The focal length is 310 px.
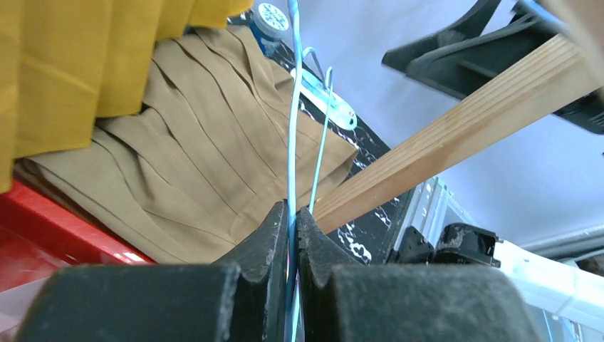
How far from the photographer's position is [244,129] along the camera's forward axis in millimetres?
396

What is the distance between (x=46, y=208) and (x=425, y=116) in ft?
2.039

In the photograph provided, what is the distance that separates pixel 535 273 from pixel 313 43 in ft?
1.802

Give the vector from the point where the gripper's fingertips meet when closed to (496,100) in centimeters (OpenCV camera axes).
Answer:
(11.5, -5.9, 2.1)

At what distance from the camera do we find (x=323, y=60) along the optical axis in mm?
661

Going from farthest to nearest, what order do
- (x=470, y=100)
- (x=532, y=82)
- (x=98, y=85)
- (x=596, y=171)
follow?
(x=596, y=171)
(x=98, y=85)
(x=470, y=100)
(x=532, y=82)

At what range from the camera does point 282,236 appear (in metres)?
0.105

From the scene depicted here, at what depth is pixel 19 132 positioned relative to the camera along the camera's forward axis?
21.3cm

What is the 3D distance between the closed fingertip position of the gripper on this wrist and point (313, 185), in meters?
0.259

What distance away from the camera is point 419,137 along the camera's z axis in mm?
224

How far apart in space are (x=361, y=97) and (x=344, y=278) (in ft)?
2.212

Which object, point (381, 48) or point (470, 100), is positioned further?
point (381, 48)

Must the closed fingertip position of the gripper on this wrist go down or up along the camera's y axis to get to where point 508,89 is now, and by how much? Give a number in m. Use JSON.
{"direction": "up", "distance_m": 0.065}

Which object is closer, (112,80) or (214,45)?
(112,80)

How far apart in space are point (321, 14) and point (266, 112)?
0.307 metres

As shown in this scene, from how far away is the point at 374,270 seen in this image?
1.32 inches

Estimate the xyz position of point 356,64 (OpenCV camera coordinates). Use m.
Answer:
(0.124, -0.226, 0.633)

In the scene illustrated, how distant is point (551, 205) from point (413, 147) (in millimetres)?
602

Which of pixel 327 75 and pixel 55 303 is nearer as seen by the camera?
pixel 55 303

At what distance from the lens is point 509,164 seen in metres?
0.614

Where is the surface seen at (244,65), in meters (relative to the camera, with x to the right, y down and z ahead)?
(-0.080, -0.168, 0.475)

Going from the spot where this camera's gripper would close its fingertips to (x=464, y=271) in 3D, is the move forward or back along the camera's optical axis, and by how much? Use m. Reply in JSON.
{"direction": "back", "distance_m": 0.116}

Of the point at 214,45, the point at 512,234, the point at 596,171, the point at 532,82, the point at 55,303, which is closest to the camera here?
the point at 55,303

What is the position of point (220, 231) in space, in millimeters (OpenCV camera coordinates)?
(-76, 58, 308)

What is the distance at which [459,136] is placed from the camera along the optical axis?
18.1 centimetres

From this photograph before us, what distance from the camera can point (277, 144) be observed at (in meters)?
0.418

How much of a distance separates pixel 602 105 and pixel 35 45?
41.3cm
